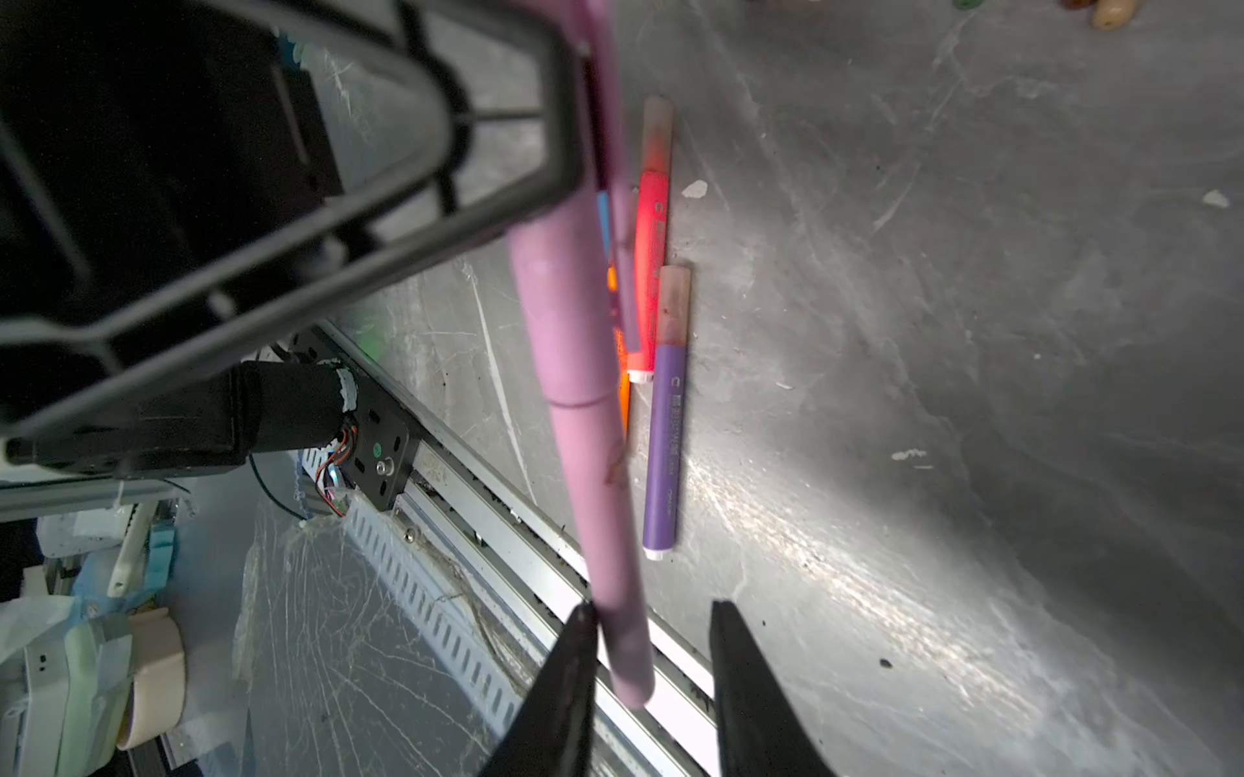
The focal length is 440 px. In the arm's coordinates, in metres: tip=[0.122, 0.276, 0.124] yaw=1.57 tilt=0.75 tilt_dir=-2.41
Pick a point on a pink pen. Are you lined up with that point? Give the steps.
Pink pen: pixel (559, 265)
Spot straight below the gripper: (642, 623)
Offset right in the picture ≈ 0.014 m (measured in the arm's xy plane; from this camera angle, the point appears left of the landing spot)
Offset up in the picture ≈ 0.061 m
Picture right, in the arm's axes = (cos(yaw), sin(yaw)) = (cos(1.57), sin(1.57)) = (0.001, 1.000)
Picture up, in the arm's axes = (-sin(yaw), cos(yaw)) = (-1.000, 0.001)
Move = offset right × picture right + offset up × picture up = 0.014 × (0.001, 1.000) + 0.061 × (-1.000, 0.001) = (-0.061, 0.014) m
New position = tip + move = (0.122, 0.276) + (-0.061, 0.014) = (0.061, 0.290) m
Length of the move = √((-0.061)² + 0.014²) = 0.063 m
Lined up (within 0.02 m)? 0.063 ≥ 0.02, so no
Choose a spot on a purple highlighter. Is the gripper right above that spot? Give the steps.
Purple highlighter: pixel (676, 276)
Spot straight below the gripper: (642, 623)
Offset right in the picture ≈ -0.042 m (measured in the arm's xy plane; from this camera angle, the point appears right of the landing spot)
Offset up in the picture ≈ 0.102 m
Picture right, in the arm's axes = (cos(yaw), sin(yaw)) = (cos(1.57), sin(1.57)) = (0.001, 1.000)
Picture up, in the arm's axes = (-sin(yaw), cos(yaw)) = (-1.000, 0.001)
Move = offset right × picture right + offset up × picture up = -0.042 × (0.001, 1.000) + 0.102 × (-1.000, 0.001) = (-0.102, -0.042) m
New position = tip + move = (0.122, 0.276) + (-0.102, -0.042) = (0.020, 0.234) m
Length of the move = √((-0.102)² + (-0.042)²) = 0.110 m
Lined up (within 0.02 m)? 0.110 ≥ 0.02, so no
